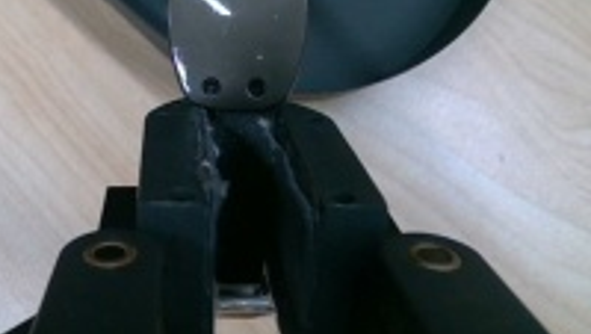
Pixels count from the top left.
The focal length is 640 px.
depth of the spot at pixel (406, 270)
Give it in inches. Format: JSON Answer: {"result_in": 2.9}
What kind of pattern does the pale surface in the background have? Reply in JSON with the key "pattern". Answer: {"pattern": "wood grain"}
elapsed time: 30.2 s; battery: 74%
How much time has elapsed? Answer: 30.2 seconds have elapsed.
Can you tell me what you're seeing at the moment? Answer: My black gripper is in front of a shiny grey piece with two small dark holes, with a dark, round-edged object behind it on a light wooden surface.
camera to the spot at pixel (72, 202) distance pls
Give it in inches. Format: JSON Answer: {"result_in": 9.0}
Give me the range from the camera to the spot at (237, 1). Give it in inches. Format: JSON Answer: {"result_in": 3.7}
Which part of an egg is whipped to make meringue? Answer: The egg white
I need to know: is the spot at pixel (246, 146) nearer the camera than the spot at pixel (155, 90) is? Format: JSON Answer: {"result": true}
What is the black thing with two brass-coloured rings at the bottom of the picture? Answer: Your gripper
